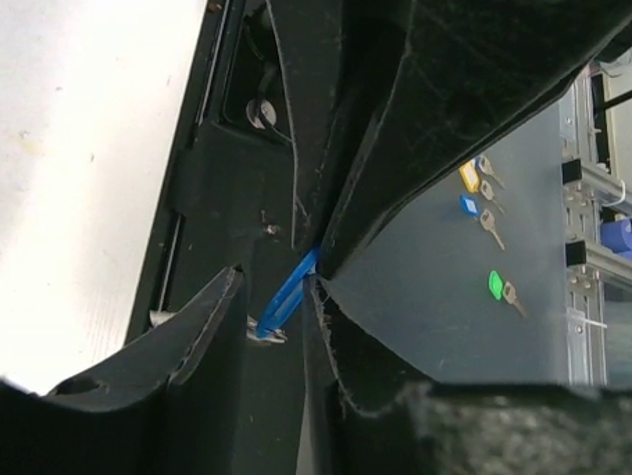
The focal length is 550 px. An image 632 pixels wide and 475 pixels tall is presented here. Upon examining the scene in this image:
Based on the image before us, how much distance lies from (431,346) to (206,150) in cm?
29.2

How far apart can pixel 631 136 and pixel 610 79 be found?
0.919 ft

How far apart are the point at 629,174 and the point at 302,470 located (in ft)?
7.377

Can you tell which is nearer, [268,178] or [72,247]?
[72,247]

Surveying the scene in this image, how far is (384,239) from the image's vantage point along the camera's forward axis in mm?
548

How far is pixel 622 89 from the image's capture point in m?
2.303

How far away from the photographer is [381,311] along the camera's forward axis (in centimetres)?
52.8

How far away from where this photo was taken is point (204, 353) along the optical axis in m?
0.097

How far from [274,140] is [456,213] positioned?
0.768 ft

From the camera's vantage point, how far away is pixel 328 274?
14.5 cm

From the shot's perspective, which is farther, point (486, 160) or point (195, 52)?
point (486, 160)

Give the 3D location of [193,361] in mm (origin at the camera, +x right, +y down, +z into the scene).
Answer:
(-20, 20, 88)

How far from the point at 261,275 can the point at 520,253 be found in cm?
35.1

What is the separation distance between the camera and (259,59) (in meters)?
0.494

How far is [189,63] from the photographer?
465 millimetres

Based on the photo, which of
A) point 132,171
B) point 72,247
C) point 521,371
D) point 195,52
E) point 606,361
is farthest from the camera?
point 606,361

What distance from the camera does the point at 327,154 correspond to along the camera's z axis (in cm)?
11.1

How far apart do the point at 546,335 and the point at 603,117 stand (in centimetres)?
203.7

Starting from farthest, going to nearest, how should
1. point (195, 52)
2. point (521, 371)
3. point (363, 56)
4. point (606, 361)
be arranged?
point (606, 361)
point (521, 371)
point (195, 52)
point (363, 56)

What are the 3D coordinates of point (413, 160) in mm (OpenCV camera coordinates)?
(17, -14, 96)

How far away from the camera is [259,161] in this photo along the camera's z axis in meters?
0.483

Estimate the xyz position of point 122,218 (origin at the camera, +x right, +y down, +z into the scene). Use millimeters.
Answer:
(-146, -14, 406)
